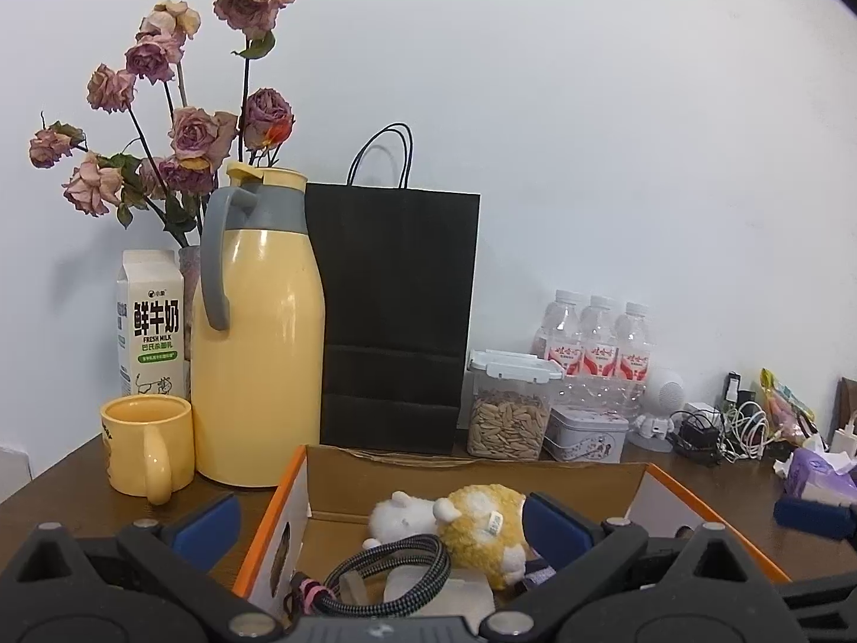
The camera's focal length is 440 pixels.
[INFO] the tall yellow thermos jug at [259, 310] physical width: 13.0 cm.
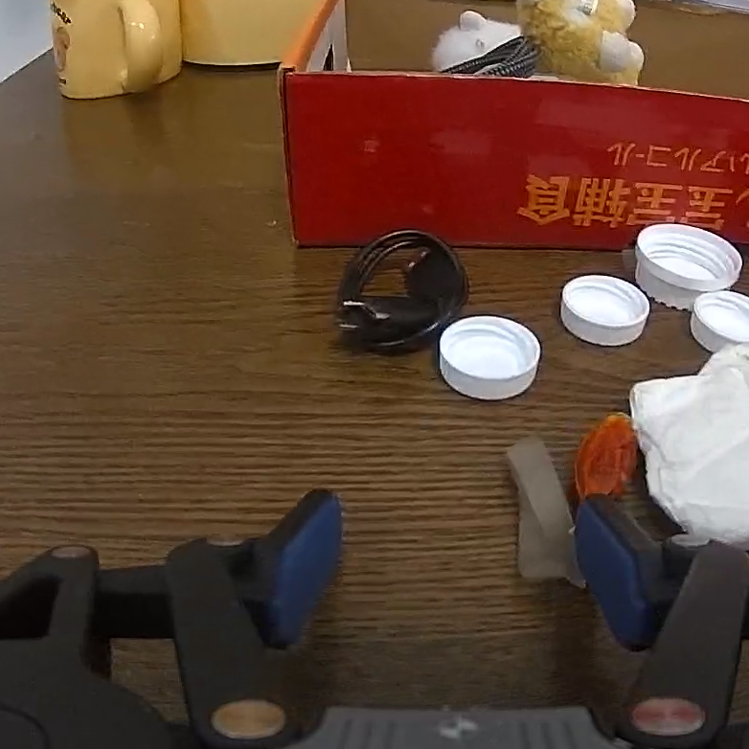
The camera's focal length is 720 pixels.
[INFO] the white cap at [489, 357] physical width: 3.0 cm.
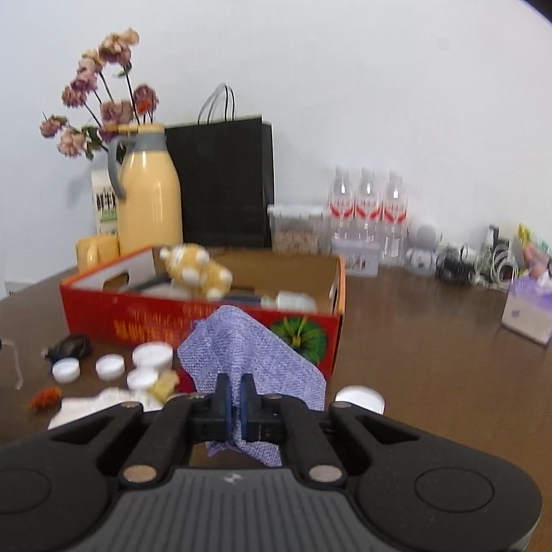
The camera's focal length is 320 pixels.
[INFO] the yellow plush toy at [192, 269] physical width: 5.2 cm.
